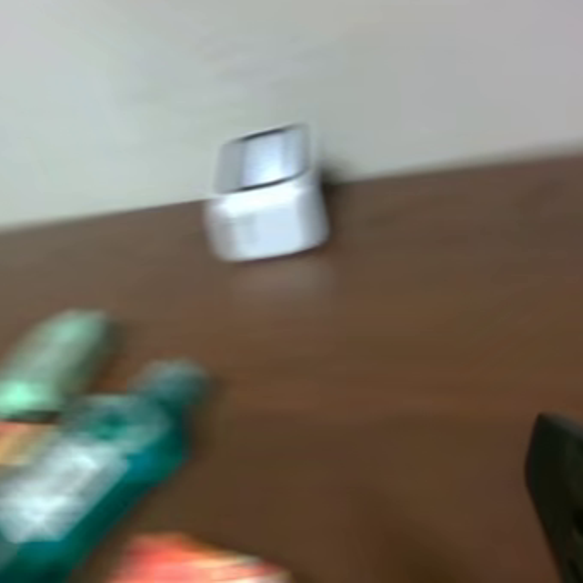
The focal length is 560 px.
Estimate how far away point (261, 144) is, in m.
0.535
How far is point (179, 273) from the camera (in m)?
0.548
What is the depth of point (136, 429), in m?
0.324
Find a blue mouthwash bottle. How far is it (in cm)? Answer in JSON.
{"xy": [43, 513], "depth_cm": 29.3}
